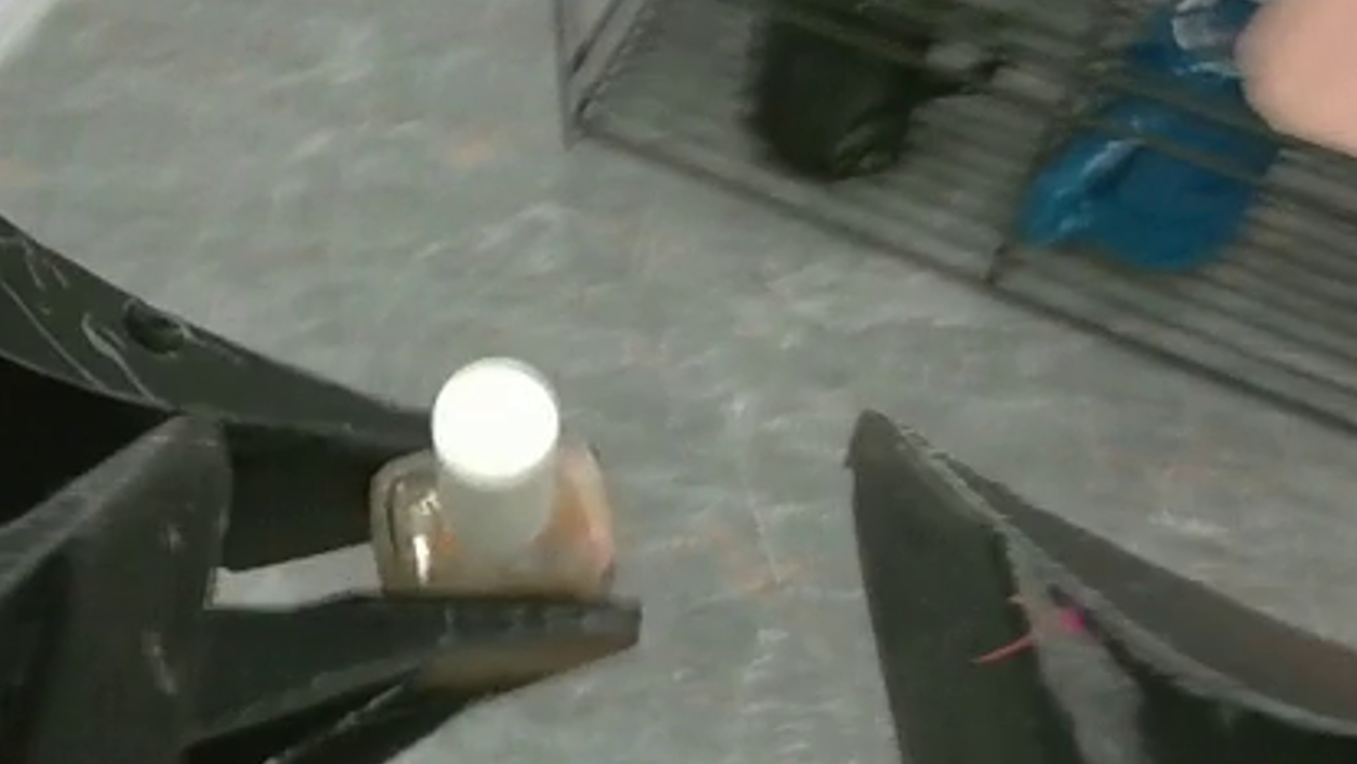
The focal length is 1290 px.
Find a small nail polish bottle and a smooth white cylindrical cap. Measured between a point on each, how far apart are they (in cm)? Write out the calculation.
Small nail polish bottle: pixel (499, 509), depth ≈ 16.1 cm
Smooth white cylindrical cap: pixel (499, 414), depth ≈ 15.5 cm
Gap across the image ≈ 1.3 cm
Depth gap = 16.1 - 15.5 = 0.6 cm
Distance = √(gap across the image² + depth gap²) = √(1.3² + 0.6²) = 1.4 cm
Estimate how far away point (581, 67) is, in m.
0.67
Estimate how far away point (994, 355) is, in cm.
57.5
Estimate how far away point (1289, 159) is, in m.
0.61
